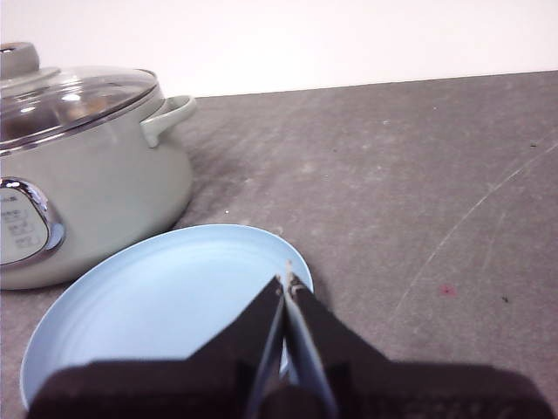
### Distance from the end of the fingers to the steamer at (88, 188), please.
~24.4 cm

### Test item: indicate whether the plate at (156, 305) is located left or right of the gripper.
Left

### How far should I advance the hand so its fingertips are level with the plate at (156, 305)?
~14.6 cm

